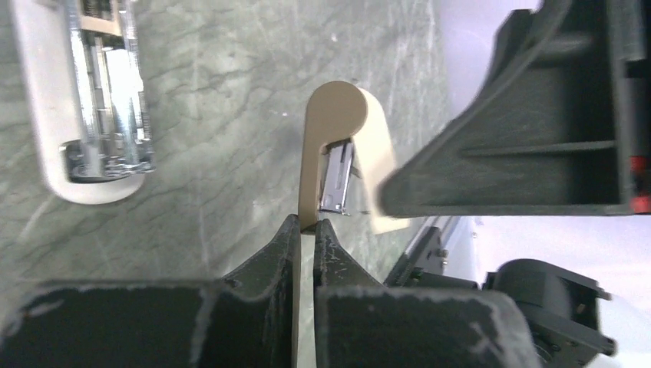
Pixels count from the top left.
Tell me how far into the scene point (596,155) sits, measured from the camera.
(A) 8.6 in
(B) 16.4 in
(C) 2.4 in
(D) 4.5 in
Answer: (D)
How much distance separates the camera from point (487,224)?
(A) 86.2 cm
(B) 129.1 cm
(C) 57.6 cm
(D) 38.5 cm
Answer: (C)
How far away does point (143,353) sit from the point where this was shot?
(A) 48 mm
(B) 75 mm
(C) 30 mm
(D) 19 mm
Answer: (C)
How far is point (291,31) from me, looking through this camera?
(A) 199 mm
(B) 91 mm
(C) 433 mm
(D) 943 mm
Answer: (A)
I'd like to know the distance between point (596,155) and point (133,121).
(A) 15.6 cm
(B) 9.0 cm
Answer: (A)
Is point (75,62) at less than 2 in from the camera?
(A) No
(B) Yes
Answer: (A)
